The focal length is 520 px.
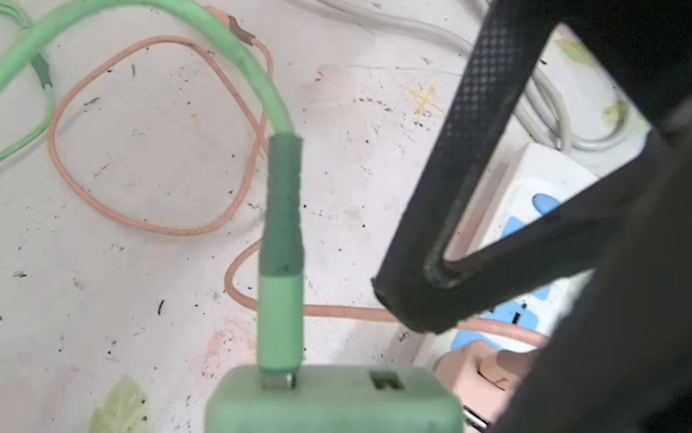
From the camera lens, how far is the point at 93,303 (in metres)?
0.269

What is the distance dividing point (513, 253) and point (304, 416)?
2.09 inches

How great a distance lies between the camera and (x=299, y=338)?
0.280ft

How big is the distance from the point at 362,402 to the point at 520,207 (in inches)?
9.28

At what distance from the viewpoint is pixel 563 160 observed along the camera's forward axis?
0.306m

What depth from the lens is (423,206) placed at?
0.100 meters

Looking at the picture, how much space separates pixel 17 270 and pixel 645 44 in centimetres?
29.3

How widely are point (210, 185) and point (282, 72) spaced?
8.9 centimetres

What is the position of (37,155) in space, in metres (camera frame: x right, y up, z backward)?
(-0.179, 0.033, -0.297)

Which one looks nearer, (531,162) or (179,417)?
(179,417)

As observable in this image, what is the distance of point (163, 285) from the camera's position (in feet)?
0.910

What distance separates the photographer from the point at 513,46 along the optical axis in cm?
9.0

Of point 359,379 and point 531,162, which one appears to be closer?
point 359,379

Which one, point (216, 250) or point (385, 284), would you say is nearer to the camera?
point (385, 284)

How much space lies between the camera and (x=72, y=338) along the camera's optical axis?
260 mm

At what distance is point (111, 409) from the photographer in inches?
9.84

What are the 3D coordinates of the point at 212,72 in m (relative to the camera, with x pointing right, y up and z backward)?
(-0.087, 0.087, -0.335)

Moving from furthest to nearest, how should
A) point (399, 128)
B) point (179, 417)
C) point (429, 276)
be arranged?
point (399, 128) → point (179, 417) → point (429, 276)

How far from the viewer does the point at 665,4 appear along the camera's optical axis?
9.0 centimetres

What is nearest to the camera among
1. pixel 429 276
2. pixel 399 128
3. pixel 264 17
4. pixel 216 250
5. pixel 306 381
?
pixel 306 381

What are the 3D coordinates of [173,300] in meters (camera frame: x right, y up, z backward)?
(-0.093, -0.042, -0.274)

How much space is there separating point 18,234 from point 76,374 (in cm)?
8.1

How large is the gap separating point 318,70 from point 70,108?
0.155 m
